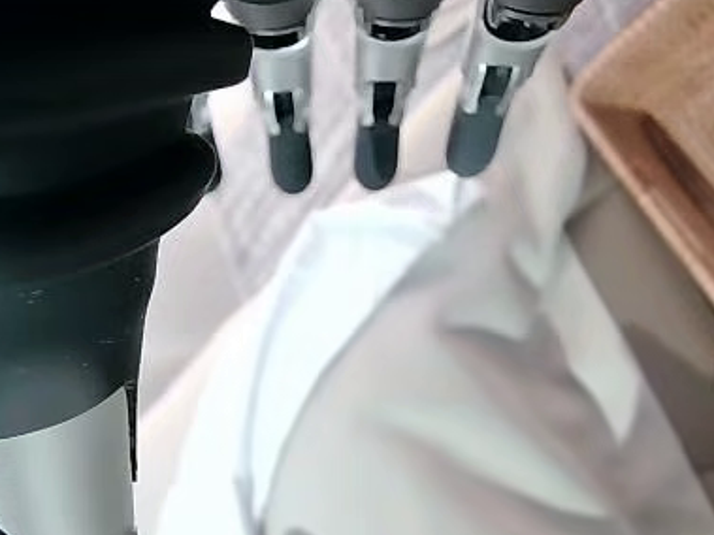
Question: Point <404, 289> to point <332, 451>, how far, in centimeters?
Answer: Roughly 12.8 centimeters.

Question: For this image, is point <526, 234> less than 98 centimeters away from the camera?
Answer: Yes.

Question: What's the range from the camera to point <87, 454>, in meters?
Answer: Roughly 0.058 meters.

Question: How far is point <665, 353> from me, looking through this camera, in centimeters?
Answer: Roughly 45.3 centimeters.

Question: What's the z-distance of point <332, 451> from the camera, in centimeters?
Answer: Roughly 39.2 centimeters.

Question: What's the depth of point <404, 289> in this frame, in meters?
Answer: Roughly 0.437 meters.

